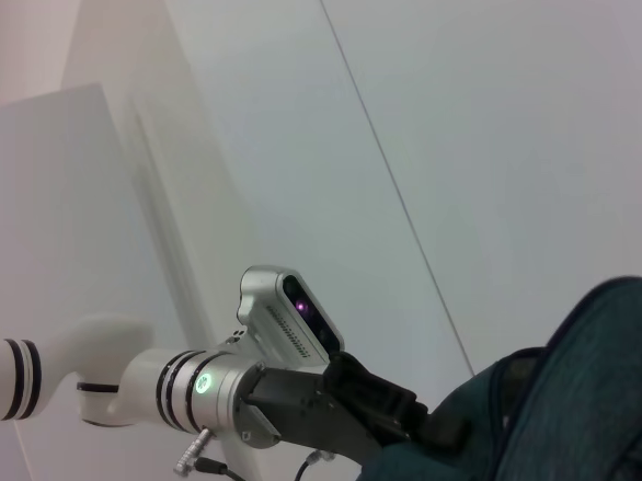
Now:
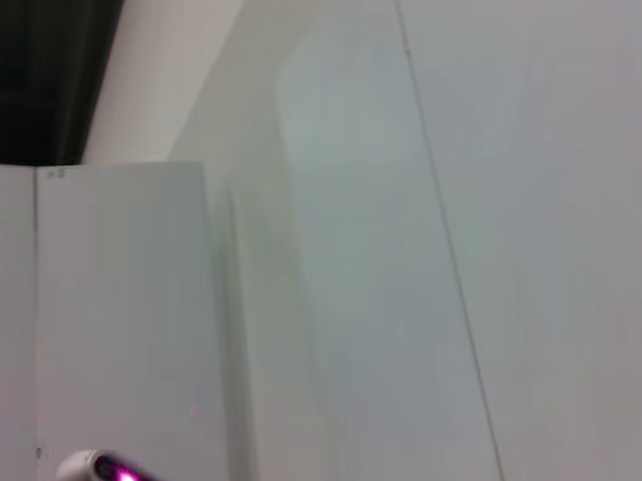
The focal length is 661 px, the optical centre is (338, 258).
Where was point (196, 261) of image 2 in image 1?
[119, 183]
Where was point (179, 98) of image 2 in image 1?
[57, 19]
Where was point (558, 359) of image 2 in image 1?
[473, 185]
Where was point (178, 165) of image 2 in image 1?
[75, 90]
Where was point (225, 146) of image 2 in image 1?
[119, 59]
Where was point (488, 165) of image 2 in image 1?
[382, 20]
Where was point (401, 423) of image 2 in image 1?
[349, 281]
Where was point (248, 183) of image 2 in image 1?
[152, 92]
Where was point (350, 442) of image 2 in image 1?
hidden
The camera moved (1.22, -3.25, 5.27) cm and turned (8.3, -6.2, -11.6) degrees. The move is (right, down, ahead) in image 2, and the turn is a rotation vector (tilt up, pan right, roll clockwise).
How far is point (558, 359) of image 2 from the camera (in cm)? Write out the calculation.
Match in image 1: (473, 185)
Lens distortion: small
Corrected for the turn = (473, 185) rotated by (-8.3, 6.2, 11.6) degrees = (551, 317)
Shift in y = 317 - 359 = -42 px
Pixels from centre = 317 - 258 = 59 px
Depth = (focal length * move down - pixels from centre * move ahead) / shift = (661 * (-3.25) - 59 * 5.27) / (-42) = (-2148.25 - 310.93) / (-42) = -2459.18 / (-42) = 58.6 cm
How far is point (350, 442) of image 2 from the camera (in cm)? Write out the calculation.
Match in image 1: hidden, so can't triangulate
Depth by eye ~ 91.5 cm
